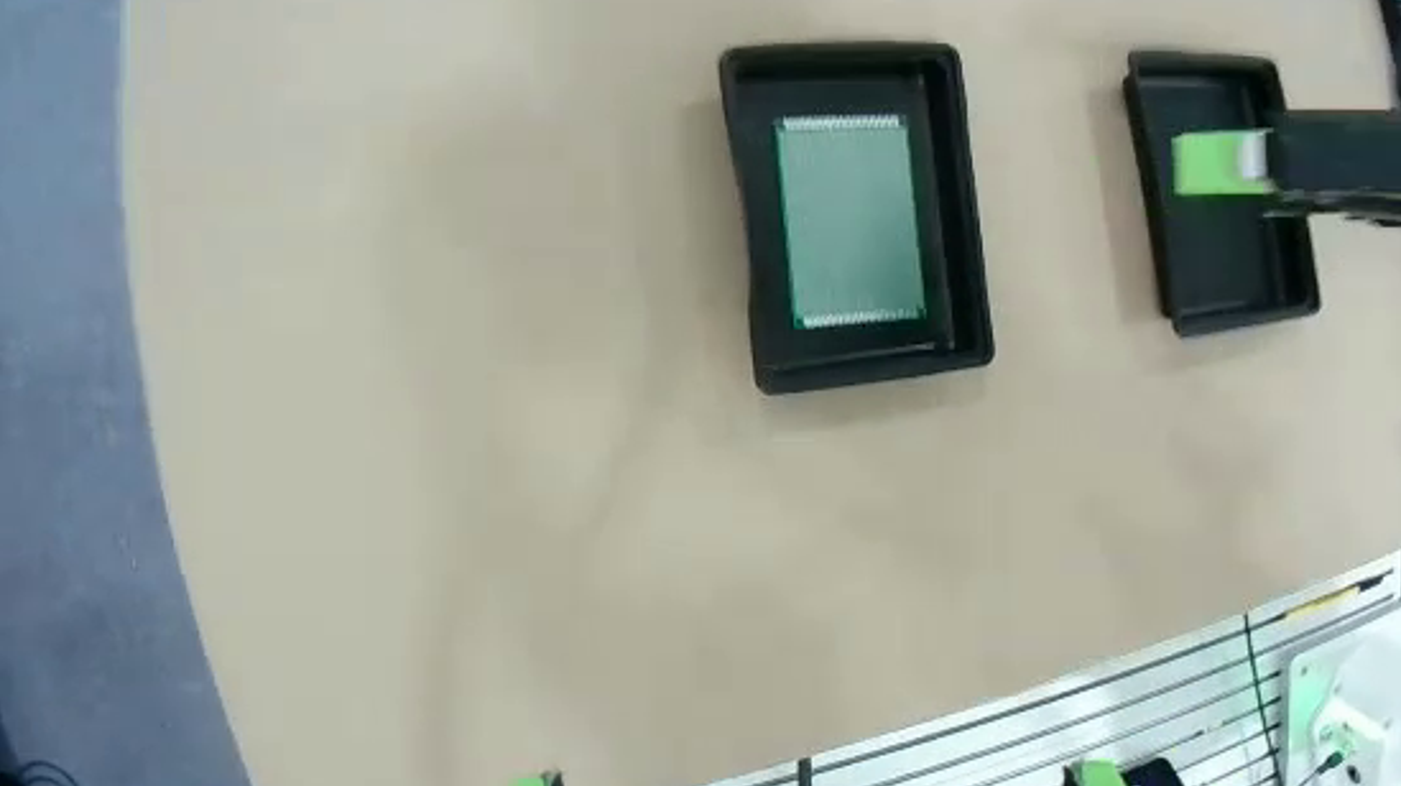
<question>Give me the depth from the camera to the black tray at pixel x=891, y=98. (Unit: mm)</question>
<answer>I'd say 503 millimetres.</answer>
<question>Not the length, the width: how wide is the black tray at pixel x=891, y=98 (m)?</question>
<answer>Around 0.129 metres across.</answer>
